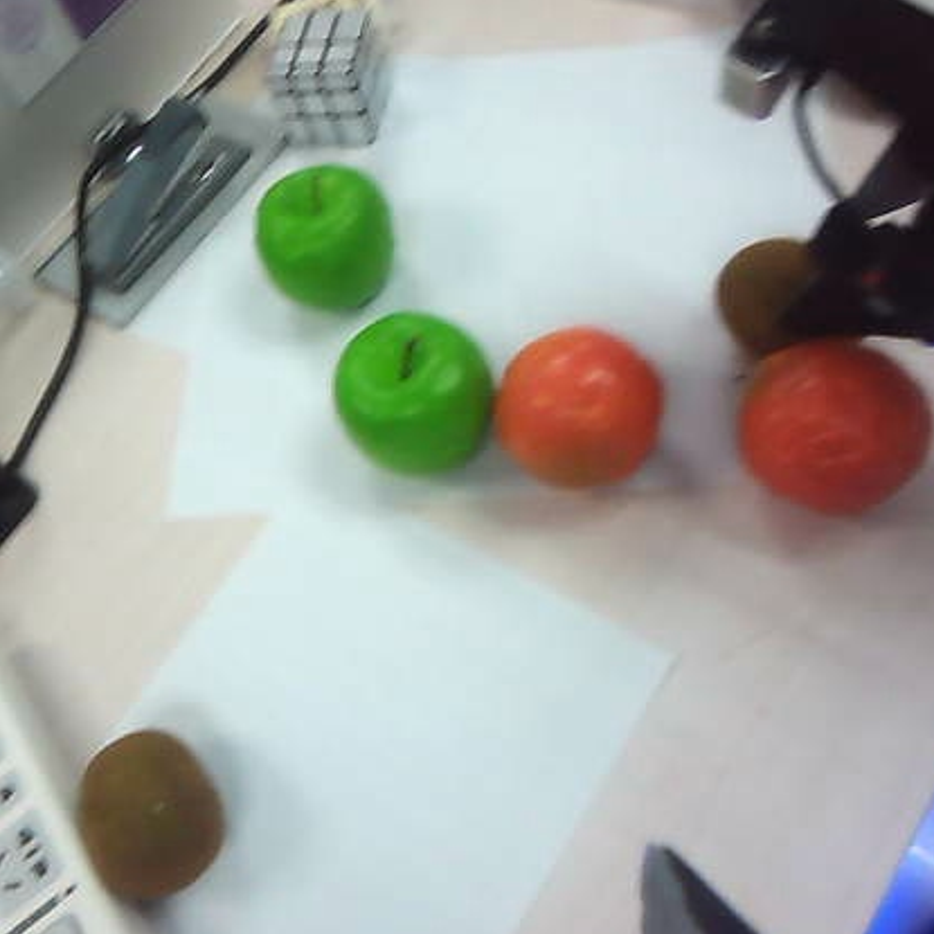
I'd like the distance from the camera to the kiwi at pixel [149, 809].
about 433 mm

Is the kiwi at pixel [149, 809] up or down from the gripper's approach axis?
down

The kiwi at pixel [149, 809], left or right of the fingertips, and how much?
74 mm to the left

